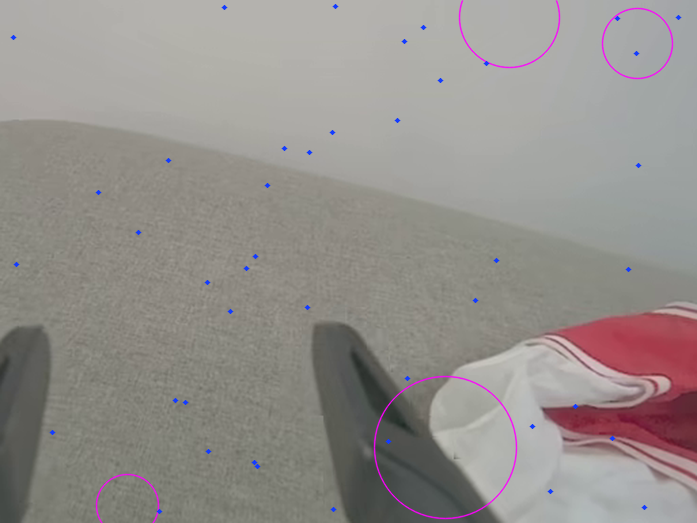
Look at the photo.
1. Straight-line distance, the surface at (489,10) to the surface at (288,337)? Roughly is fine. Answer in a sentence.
The Euclidean distance from the surface at (489,10) to the surface at (288,337) measures 16 inches.
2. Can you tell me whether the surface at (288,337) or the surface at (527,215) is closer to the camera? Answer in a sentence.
Of the two, the surface at (288,337) and the surface at (527,215), the one nearest the camera is the surface at (288,337).
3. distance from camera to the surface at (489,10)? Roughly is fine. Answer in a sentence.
The distance from the camera to the surface at (489,10) is 24 inches.
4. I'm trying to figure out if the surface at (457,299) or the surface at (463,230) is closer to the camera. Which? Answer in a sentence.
Comparing the surface at (457,299) with the surface at (463,230), the nearer to the camera is the surface at (457,299).
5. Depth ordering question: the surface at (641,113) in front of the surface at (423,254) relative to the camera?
No.
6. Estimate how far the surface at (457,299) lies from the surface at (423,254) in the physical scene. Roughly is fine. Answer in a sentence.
As the crow flies, the surface at (423,254) to the surface at (457,299) is 2 inches.
